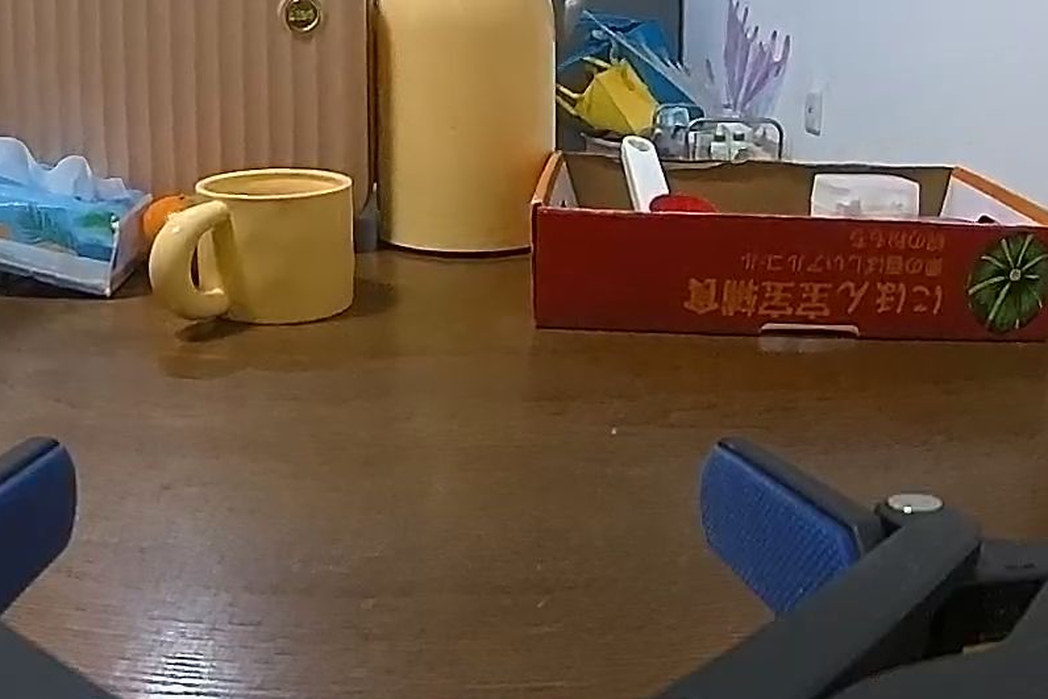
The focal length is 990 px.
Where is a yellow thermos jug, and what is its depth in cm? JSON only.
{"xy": [465, 65], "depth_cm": 72.4}
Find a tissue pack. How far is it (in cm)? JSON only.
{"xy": [34, 223], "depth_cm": 61.9}
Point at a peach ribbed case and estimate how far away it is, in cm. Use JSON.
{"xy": [173, 65], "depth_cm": 72.2}
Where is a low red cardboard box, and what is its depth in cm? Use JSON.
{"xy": [798, 262], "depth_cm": 52.7}
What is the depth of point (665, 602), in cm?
29.1
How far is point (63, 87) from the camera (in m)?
0.724
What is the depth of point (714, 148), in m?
2.222
